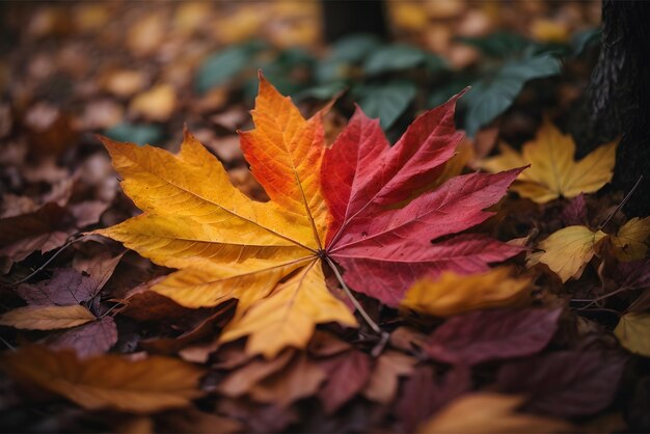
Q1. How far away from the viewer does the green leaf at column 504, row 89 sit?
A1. 28.3 cm, roughly.

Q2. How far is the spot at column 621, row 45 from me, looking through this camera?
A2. 23.4 cm from the camera.

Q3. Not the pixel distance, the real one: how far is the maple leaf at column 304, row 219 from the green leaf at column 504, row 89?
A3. 13.0 cm or so.

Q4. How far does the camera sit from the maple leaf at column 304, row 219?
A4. It's 22.0 cm away.

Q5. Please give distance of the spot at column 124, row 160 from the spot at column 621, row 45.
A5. The distance is about 19.9 cm.

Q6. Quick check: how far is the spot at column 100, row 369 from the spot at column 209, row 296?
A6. ~4.0 cm

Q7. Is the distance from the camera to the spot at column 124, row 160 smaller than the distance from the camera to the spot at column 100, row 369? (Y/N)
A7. N

